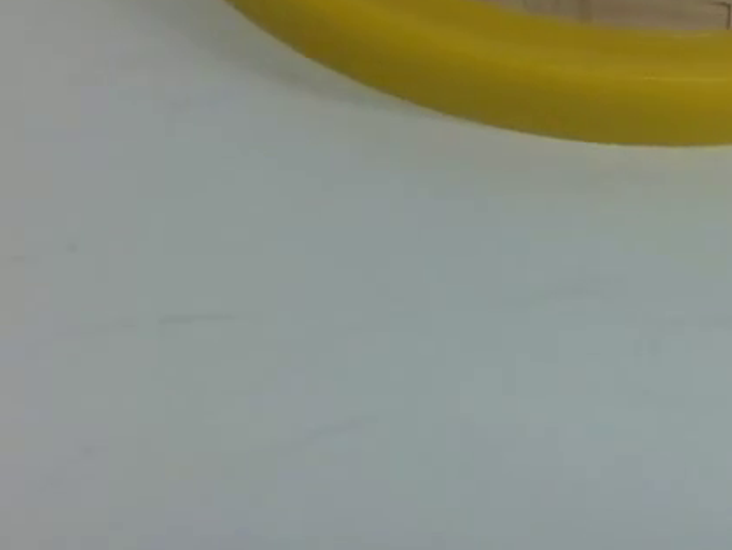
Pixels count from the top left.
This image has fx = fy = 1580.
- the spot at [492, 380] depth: 0.294 metres
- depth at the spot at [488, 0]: 0.349 metres
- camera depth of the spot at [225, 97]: 0.353 metres
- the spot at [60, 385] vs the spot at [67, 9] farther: The spot at [67, 9]
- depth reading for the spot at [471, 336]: 0.302 metres
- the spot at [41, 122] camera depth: 0.345 metres
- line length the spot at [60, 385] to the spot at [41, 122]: 0.076 metres
